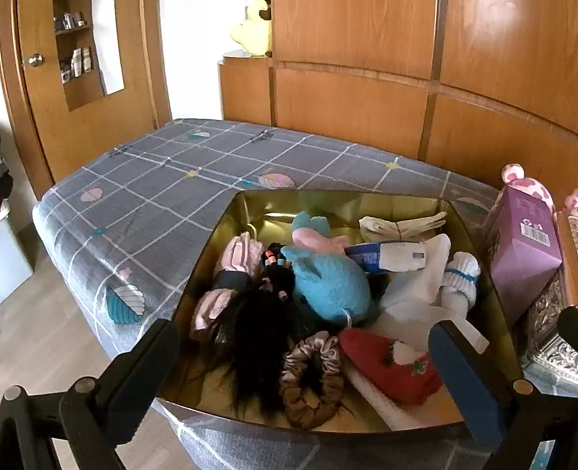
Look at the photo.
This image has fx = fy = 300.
Operator: How far would I have to move to get from the blue plush seen at [330, 283] to the surface at [468, 375] in a straight line? A rough figure will do.
Robot: approximately 0.16 metres
Operator: How far would I have to move to get from the surface at [306, 110] to the surface at [135, 58] in a straight line? A rough figure will do.
Robot: approximately 1.43 metres
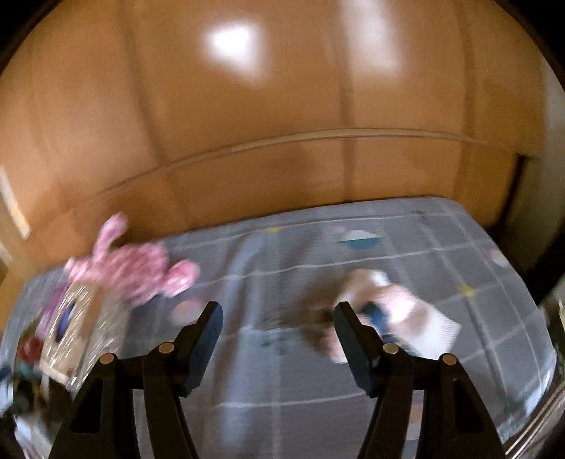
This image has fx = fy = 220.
Operator: How far would I have to move to get from the small plush seen at [385, 303] to the surface at [209, 180] in a straight line? A rough figure will do.
Robot: approximately 0.40 metres
Operator: How far would I have to move to get from the surface at [313, 388] to the surface at [331, 384] in a straight line? A rough figure will do.
Robot: approximately 0.02 metres
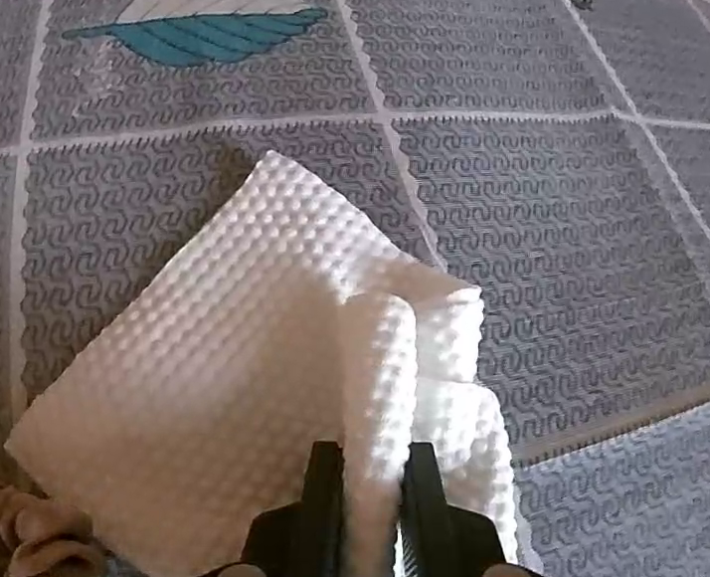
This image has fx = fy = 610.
Operator: How far would I have to move to get from the white dimpled cloth seen at [204, 361] to the grey checked bedspread seen at [582, 222] in a straight line? A rough figure will do.
Robot: approximately 0.12 metres
Operator: How far would I have to move to get from the surface at [660, 511] to the surface at [678, 82] in a straight line? A rough figure will do.
Robot: approximately 0.19 metres
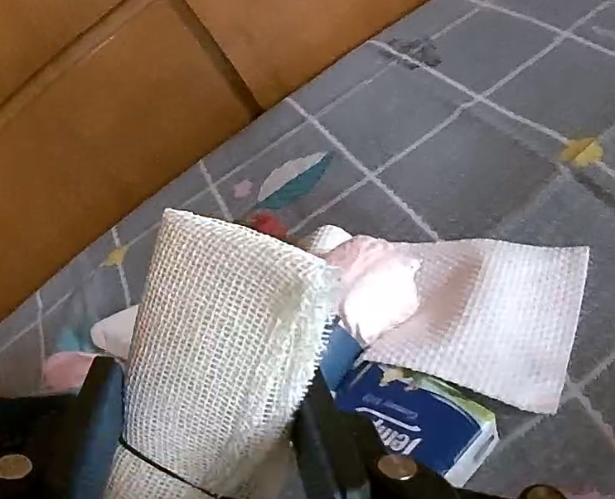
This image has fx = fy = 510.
Operator: How far would I have to move to get from the tissue pack seen at [429, 425] to the white waffle cloth seen at [496, 318] in a straight line? A rough figure will do.
Robot: approximately 0.06 metres
Operator: How far would I have to move to get from the surface at [607, 221] to the surface at [9, 277] in a straight line? A rough figure will do.
Robot: approximately 0.54 metres
